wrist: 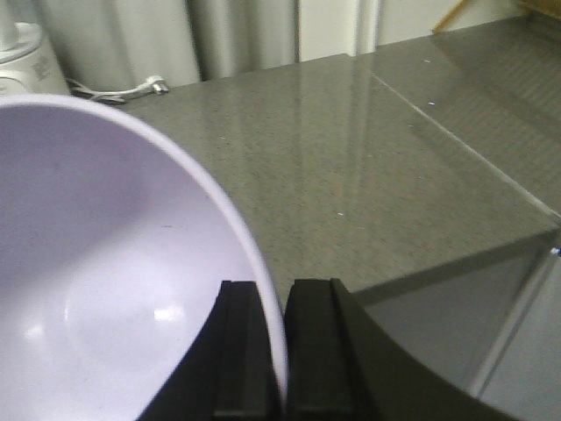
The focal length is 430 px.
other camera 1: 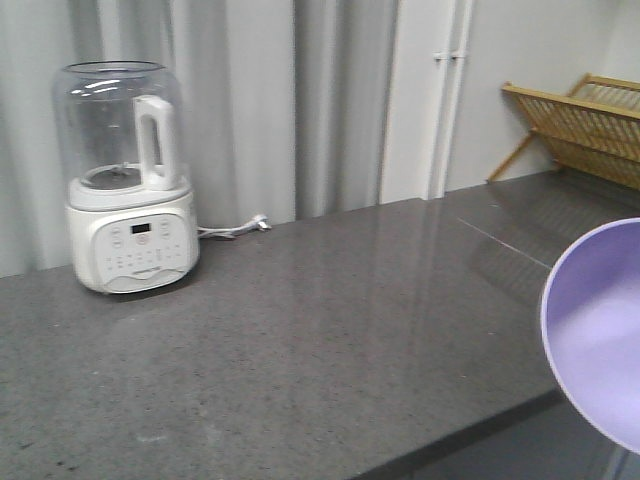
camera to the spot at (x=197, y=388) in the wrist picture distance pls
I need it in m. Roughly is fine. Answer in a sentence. The camera is separated from the spot at (x=197, y=388) in the wrist picture by 0.07 meters.
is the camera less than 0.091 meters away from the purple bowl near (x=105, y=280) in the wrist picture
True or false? false
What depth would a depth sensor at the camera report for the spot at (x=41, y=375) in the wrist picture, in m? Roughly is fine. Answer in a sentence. The camera is separated from the spot at (x=41, y=375) in the wrist picture by 0.16 meters.
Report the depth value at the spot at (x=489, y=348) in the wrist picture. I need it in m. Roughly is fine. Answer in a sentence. Looking through the camera, the spot at (x=489, y=348) in the wrist picture is about 0.68 meters away.
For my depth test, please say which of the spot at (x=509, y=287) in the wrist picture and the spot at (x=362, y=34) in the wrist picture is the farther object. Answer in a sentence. Ranking the spot at (x=509, y=287) in the wrist picture and the spot at (x=362, y=34) in the wrist picture by depth, the farther comes out as the spot at (x=362, y=34) in the wrist picture.
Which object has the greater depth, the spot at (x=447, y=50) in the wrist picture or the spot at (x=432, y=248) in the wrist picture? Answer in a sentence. Between the spot at (x=432, y=248) in the wrist picture and the spot at (x=447, y=50) in the wrist picture, the one that lies farther from the camera is the spot at (x=447, y=50) in the wrist picture.
